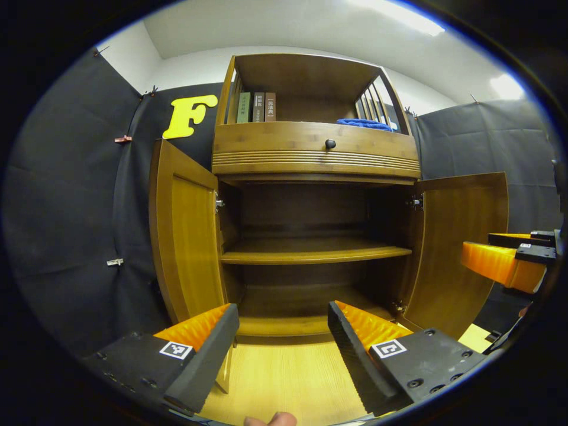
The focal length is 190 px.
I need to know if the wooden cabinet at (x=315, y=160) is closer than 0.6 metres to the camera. yes
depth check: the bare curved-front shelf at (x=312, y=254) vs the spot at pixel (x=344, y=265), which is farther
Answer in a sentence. Ranking the bare curved-front shelf at (x=312, y=254) and the spot at pixel (x=344, y=265) by depth, the farther comes out as the spot at pixel (x=344, y=265).
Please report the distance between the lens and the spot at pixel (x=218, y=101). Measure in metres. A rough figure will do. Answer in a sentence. The estimated depth of the spot at pixel (x=218, y=101) from the camera is 0.87 metres.
